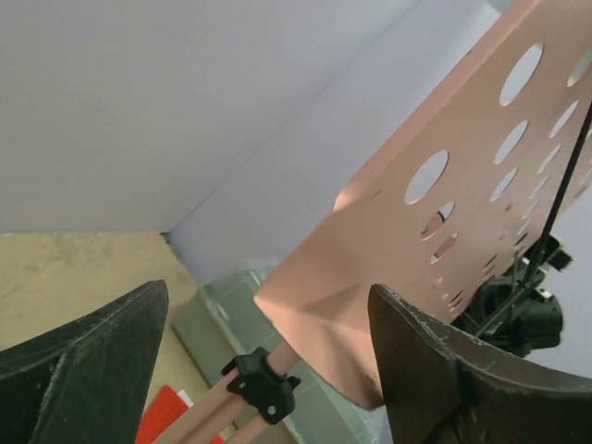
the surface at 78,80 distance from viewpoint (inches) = 18.9
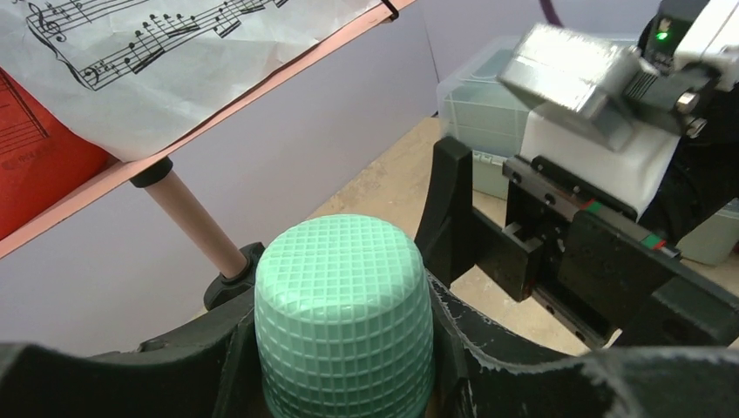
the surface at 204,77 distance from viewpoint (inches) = 6.2
